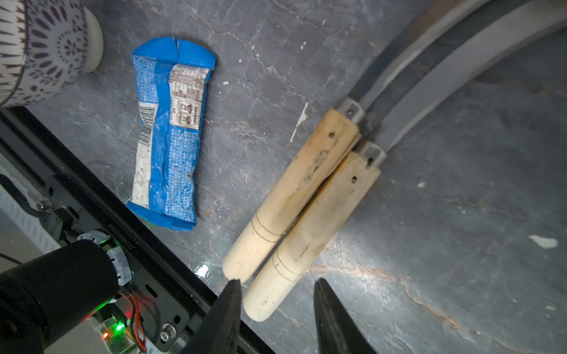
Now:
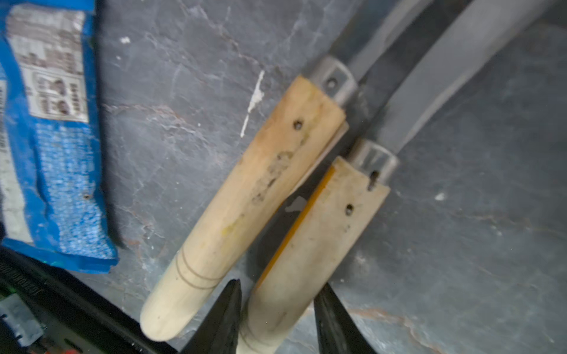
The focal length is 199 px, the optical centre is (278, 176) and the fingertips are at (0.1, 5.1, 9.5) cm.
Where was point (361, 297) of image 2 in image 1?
[369, 259]
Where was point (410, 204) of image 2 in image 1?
[401, 189]
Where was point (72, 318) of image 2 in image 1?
[153, 268]
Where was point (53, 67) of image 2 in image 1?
[189, 98]
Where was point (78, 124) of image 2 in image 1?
[193, 130]
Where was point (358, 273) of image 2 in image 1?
[366, 240]
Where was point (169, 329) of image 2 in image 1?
[244, 271]
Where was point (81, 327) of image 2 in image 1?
[159, 276]
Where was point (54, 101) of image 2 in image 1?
[185, 116]
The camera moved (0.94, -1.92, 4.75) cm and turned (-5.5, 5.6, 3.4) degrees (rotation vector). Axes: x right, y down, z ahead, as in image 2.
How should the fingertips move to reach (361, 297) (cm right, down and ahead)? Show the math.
Same point in image 1: (369, 259)
Lens distortion: small
Without the rotation = (369, 259) rotated by (5.5, -5.6, -3.4) degrees = (348, 230)
Parallax in y = 230 - 297 = -67 px
Pixels from centre = 230 - 176 = 54 px
Depth = (focal length * move down - pixels from centre * move ahead) / parallax = (199 * (-1.92) - 54 * 4.75) / (-67) = (-382.08 - 256.5) / (-67) = -638.58 / (-67) = 9.5 cm
Right of the camera ≈ 4.0 cm
Down from the camera ≈ 5.4 cm
Offset = (right, down, depth) - fingertips = (4.0, 5.4, 9.5) - (0.1, 5.1, 9.5) = (3.9, 0.3, 0.0) cm
Between the fingers? maybe
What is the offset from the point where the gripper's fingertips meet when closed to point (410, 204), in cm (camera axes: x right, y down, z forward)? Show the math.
Same point in image 1: (401, 189)
Lens distortion: small
Without the rotation = (401, 189) rotated by (5.5, -5.6, -3.4) degrees = (376, 163)
Parallax in y = 163 - 204 = -41 px
Pixels from centre = 163 - 176 = -13 px
Depth = (focal length * move down - pixels from centre * move ahead) / parallax = (199 * (-1.92) - (-13) * 4.75) / (-41) = (-382.08 - (-61.75)) / (-41) = -320.33 / (-41) = 7.8 cm
Right of the camera = (x - centre x) * depth / focal length = (410 - 278) * 7.8 / 199 = 5.2 cm
Down from the camera = (y - centre y) * depth / focal length = (204 - 176) * 7.8 / 199 = 1.1 cm
Offset = (right, down, depth) - fingertips = (5.2, 1.1, 7.8) - (0.1, 5.1, 9.5) = (5.1, -4.0, -1.7) cm
Between the fingers? no
